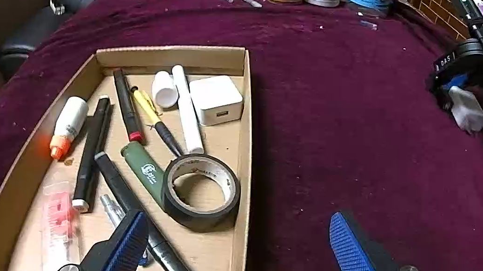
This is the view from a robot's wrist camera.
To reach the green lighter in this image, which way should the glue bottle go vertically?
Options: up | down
down
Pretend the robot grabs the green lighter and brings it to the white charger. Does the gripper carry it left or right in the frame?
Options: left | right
right
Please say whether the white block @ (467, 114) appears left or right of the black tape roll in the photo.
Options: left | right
right
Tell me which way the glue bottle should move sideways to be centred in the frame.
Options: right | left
right
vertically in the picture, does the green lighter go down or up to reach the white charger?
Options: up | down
up
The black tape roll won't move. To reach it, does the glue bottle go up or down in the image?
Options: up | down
down
